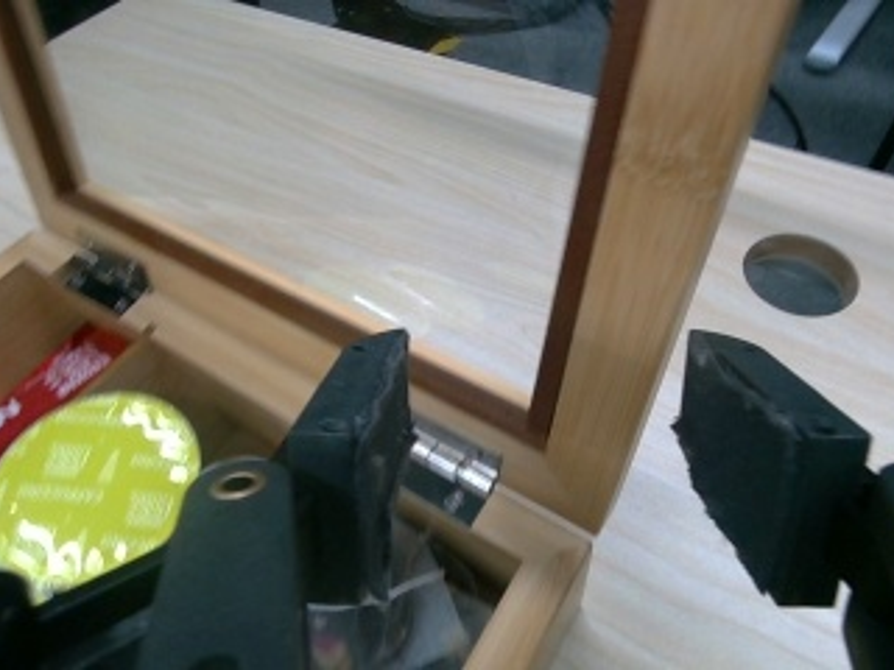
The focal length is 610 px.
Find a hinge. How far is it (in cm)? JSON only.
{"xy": [451, 475], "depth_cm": 15.6}
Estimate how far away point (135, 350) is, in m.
0.187
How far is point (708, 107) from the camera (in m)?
0.088
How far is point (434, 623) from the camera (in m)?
0.149
